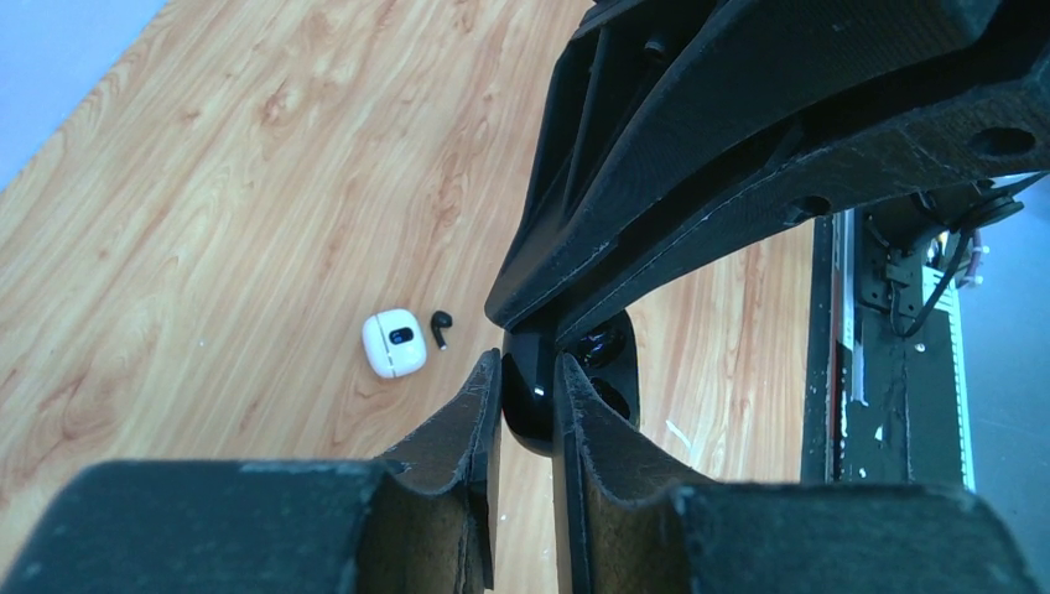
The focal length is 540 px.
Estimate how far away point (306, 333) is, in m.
0.43
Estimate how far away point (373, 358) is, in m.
0.41
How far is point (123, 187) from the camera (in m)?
0.45
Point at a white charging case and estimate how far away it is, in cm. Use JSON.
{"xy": [391, 333], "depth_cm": 42.0}
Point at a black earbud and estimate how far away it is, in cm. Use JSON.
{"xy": [438, 321], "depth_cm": 44.5}
